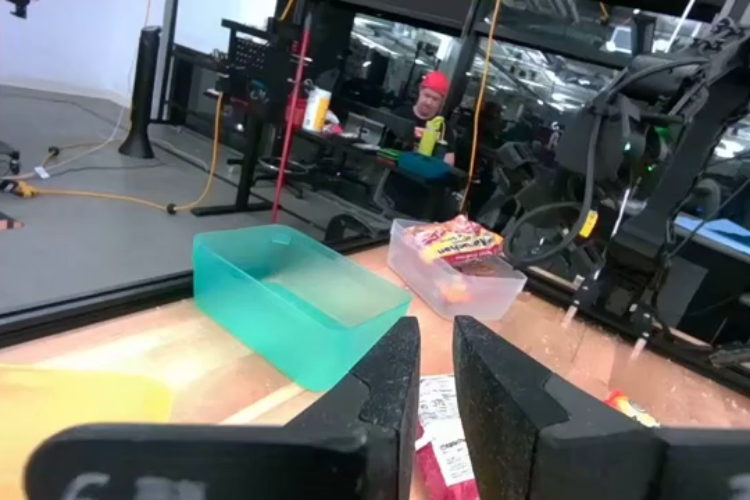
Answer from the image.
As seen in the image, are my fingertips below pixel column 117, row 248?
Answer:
Yes
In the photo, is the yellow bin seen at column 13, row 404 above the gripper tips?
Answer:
No
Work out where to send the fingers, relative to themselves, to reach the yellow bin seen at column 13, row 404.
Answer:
Left 0.195 meters, then down 0.088 meters, then forward 0.082 meters
